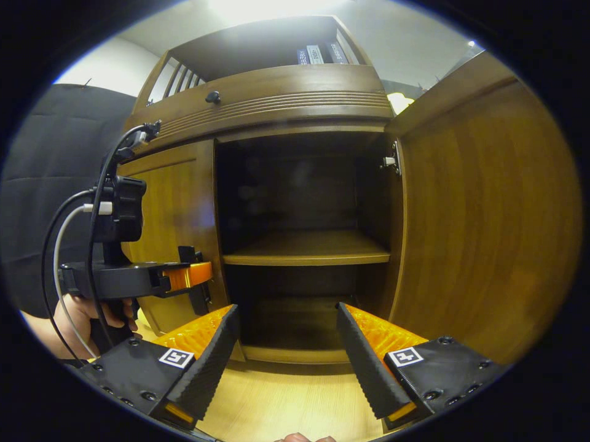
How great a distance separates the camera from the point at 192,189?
0.270 metres

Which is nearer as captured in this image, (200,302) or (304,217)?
(200,302)

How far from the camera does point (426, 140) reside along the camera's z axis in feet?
0.502

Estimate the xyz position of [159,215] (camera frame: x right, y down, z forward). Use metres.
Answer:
(-0.231, -0.013, 0.280)

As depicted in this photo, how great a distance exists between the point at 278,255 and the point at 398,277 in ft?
0.575

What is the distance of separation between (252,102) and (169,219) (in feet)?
0.826

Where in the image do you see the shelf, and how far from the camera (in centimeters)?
(305,249), 32.2 centimeters

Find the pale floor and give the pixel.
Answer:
(287, 399)

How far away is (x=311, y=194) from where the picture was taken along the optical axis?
60.6 centimetres

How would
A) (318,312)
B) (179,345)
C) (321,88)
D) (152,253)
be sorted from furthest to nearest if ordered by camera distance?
(318,312) → (152,253) → (321,88) → (179,345)

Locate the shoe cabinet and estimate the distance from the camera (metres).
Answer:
(262,104), 0.247 metres

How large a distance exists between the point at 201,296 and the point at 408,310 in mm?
302

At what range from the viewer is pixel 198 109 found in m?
0.258

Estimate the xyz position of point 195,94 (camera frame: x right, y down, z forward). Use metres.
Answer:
(-0.180, -0.270, 0.258)

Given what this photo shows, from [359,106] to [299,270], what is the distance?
0.572 metres

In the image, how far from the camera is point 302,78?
237 mm

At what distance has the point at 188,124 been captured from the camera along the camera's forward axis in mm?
261

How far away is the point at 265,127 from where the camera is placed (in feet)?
0.849

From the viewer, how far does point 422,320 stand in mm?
160

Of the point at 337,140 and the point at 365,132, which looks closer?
the point at 365,132
